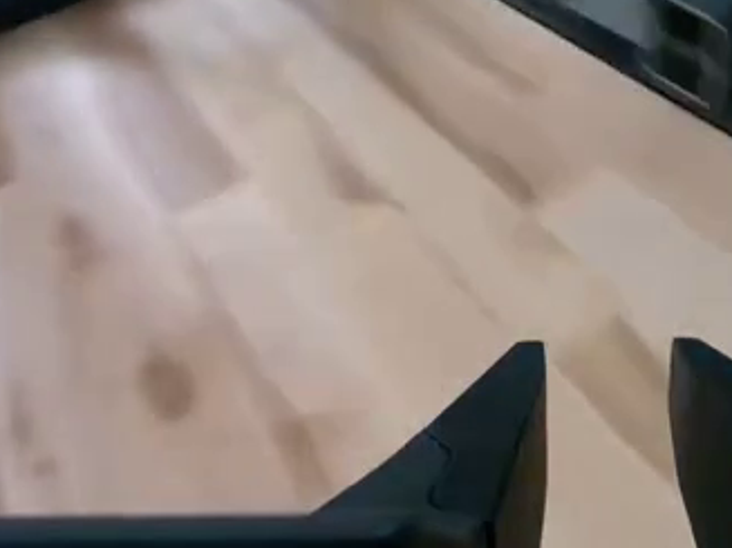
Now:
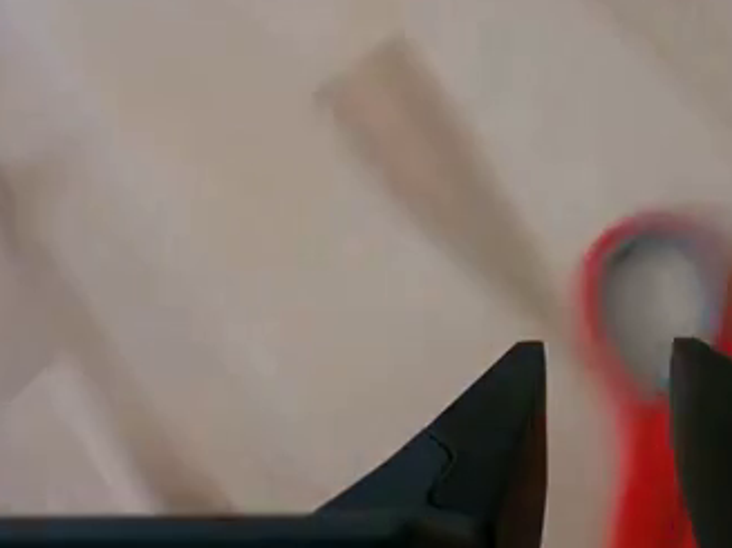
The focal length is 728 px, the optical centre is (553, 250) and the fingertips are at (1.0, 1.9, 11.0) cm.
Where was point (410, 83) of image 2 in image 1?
[628, 342]
